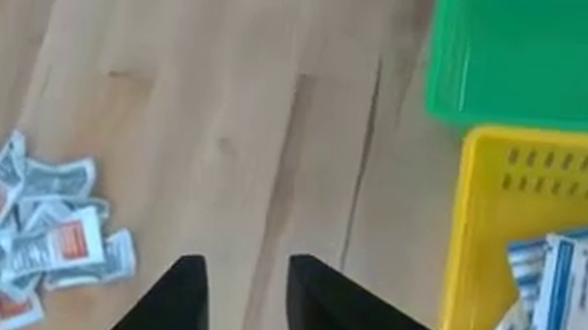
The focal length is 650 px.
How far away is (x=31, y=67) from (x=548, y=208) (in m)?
0.319

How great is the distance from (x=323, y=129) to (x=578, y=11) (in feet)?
0.465

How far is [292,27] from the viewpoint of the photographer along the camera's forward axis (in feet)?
1.282

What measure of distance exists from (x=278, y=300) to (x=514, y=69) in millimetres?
170

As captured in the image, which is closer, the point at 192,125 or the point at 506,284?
the point at 506,284

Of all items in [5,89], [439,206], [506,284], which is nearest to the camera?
[506,284]

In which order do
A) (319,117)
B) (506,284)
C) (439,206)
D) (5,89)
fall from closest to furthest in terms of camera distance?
(506,284) → (439,206) → (319,117) → (5,89)

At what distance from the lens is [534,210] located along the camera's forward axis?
33.1cm

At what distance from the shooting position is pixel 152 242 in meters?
0.366

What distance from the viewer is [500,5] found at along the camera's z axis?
0.367 meters

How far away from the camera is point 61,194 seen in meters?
0.372

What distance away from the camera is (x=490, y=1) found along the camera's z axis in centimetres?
36.9

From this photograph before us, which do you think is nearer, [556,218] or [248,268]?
[556,218]

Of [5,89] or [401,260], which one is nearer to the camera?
[401,260]

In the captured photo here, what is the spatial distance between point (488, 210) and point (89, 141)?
0.230m

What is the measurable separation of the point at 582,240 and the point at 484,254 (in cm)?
4.2

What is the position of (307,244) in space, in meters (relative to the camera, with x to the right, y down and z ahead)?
(0.006, 0.042, 0.350)

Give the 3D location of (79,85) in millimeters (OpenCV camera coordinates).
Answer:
(-138, -51, 407)

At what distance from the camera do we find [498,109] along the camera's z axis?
0.351 m

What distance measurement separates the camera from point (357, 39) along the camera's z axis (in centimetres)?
38.1

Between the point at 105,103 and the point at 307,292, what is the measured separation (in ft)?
1.097

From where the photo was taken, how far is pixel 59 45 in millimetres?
419

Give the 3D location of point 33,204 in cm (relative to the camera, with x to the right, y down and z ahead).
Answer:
(-15.8, 2.4, 37.8)
